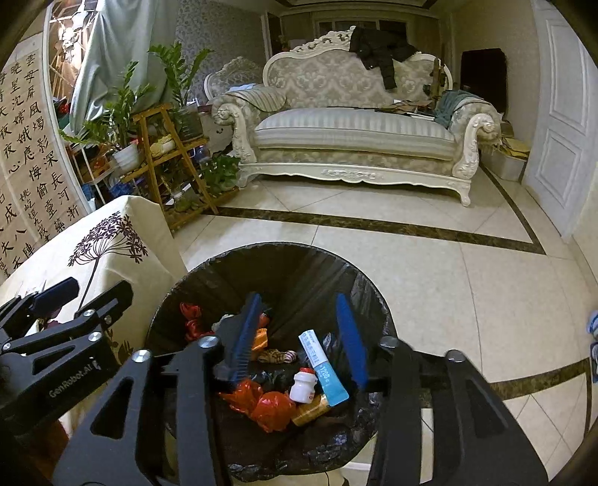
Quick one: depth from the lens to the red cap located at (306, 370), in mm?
222
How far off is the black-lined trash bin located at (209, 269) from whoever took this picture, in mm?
294
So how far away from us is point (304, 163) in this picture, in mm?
1428
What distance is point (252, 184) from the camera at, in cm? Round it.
166
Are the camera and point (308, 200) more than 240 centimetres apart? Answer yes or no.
No
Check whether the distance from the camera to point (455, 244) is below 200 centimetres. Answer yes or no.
Yes
